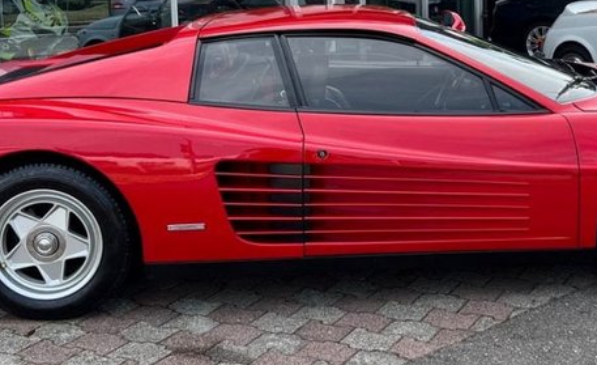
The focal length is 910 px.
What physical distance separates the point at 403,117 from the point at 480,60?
1.71 feet

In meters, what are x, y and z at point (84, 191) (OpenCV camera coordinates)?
(-0.90, 0.03, 3.96)

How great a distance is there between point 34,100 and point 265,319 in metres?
1.41

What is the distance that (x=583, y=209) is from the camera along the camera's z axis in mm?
3950

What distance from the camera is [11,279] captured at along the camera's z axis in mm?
4100

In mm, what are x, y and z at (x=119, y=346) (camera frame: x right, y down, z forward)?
(-727, 664, 3868)

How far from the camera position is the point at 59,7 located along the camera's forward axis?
24.8 feet

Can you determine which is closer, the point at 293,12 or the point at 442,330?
the point at 442,330

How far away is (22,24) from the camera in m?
7.23

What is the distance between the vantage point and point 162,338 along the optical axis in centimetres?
393

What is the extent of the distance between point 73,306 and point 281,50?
1.45m

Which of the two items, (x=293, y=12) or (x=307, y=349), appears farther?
(x=293, y=12)

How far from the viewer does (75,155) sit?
397 cm

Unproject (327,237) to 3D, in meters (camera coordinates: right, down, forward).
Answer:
(0.13, 0.24, 4.01)

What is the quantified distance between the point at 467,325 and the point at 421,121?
90 centimetres

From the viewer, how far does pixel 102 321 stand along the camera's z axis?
4.14 m

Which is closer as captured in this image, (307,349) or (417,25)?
(307,349)

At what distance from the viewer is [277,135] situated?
3.96 meters

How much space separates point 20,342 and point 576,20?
903 cm

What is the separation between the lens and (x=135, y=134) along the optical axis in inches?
156

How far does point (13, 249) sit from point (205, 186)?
874 mm
